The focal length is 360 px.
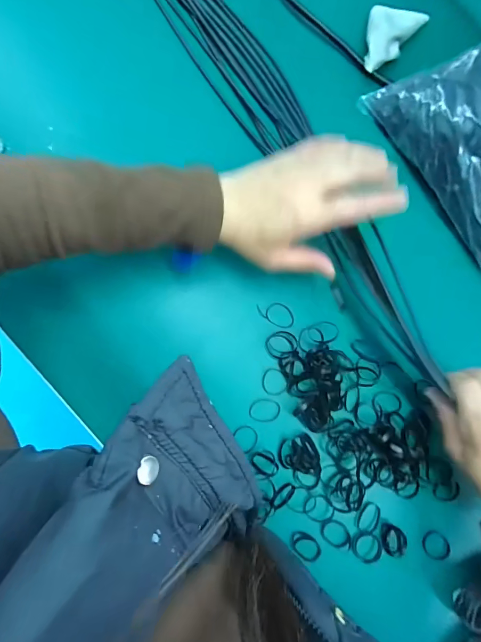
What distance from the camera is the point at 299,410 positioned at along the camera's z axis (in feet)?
1.15

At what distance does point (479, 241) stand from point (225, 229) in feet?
0.90

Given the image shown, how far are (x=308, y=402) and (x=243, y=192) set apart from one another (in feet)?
0.66

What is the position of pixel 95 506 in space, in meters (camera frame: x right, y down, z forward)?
(-0.046, 0.058, 0.114)

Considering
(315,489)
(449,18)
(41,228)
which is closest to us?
(41,228)

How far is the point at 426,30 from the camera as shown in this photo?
0.41 meters

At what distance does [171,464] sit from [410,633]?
1.287 feet

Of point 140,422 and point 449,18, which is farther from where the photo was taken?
point 449,18

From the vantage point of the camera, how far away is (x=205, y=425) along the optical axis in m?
0.17

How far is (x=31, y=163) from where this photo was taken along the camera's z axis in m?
0.24

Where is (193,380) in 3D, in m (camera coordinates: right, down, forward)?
(-0.022, 0.027, 0.168)

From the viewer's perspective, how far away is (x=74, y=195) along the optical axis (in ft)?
0.82

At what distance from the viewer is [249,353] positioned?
1.213ft

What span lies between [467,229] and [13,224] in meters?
0.41

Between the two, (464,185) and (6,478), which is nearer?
(6,478)

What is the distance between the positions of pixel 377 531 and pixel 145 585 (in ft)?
1.03

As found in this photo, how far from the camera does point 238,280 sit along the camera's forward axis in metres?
0.37

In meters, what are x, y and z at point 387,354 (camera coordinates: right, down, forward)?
(0.150, 0.034, 0.372)

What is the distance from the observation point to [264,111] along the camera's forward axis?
38.8cm

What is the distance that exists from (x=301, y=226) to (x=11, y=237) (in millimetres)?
205

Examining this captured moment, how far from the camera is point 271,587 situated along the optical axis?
221 millimetres

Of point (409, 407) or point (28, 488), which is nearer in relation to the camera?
point (28, 488)

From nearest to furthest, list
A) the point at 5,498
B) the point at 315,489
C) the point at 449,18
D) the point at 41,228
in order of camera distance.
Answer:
the point at 5,498, the point at 41,228, the point at 315,489, the point at 449,18
